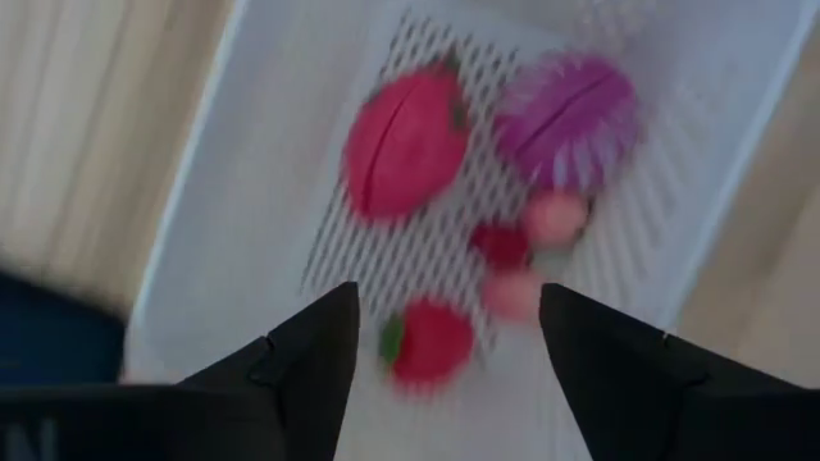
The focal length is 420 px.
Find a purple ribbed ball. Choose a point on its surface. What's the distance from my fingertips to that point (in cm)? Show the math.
Where the fingertips would meet: at (451, 306), depth ≈ 11.0 cm
Purple ribbed ball: at (572, 115), depth ≈ 16.5 cm
Ahead = object depth − fingertip depth = 16.5 − 11.0 = 5.5 cm
Right of the fingertips ≈ 5.3 cm
Down from the fingertips ≈ -6.6 cm
Distance = √(ahead² + right² + down²) = √(5.5² + 5.3² + (-6.6)²) = 10.1 cm
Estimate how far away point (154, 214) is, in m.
0.238
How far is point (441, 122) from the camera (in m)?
0.168
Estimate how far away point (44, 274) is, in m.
0.245
